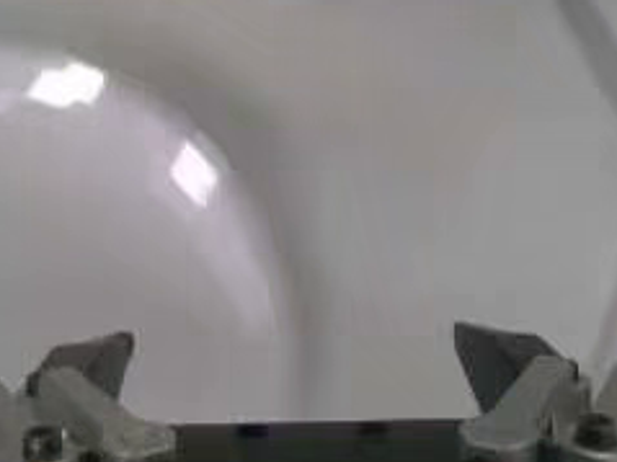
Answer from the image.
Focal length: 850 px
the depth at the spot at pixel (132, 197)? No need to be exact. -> 421mm
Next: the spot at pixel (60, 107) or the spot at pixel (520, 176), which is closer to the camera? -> the spot at pixel (60, 107)
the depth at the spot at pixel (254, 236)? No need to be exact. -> 429mm
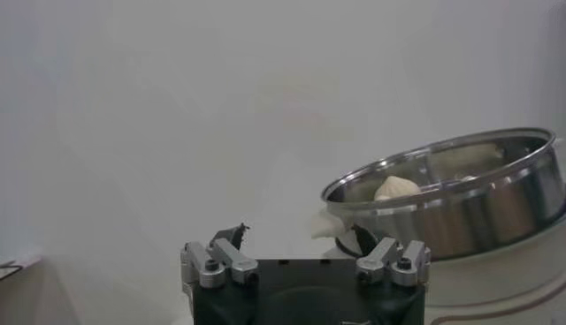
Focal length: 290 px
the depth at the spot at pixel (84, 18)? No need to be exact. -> 627mm
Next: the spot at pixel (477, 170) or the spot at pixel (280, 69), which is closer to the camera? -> the spot at pixel (477, 170)
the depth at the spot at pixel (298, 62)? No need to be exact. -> 687mm
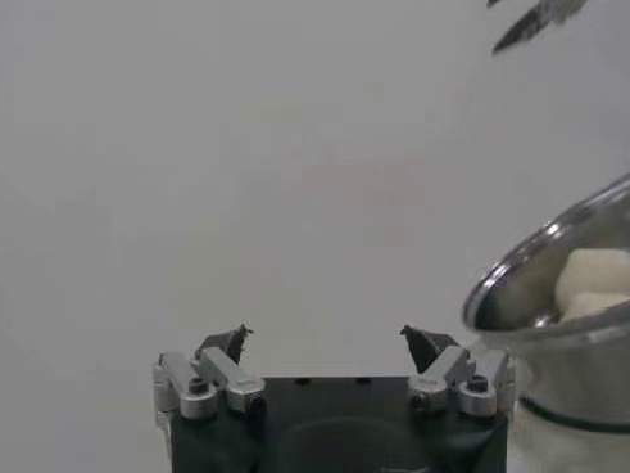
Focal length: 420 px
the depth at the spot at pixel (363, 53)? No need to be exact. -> 638mm
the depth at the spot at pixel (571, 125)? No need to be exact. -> 630mm
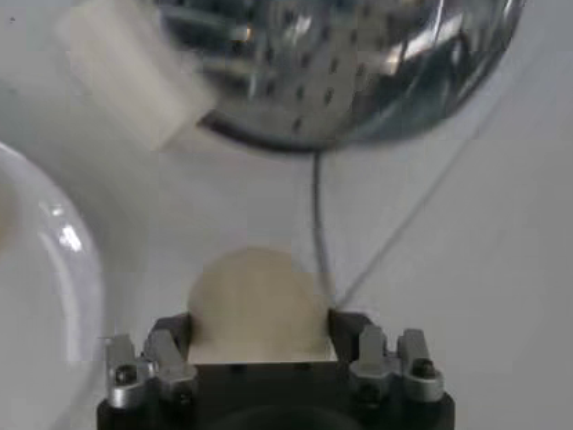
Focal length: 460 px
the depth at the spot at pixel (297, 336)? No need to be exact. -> 228mm
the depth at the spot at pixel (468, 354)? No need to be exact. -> 656mm
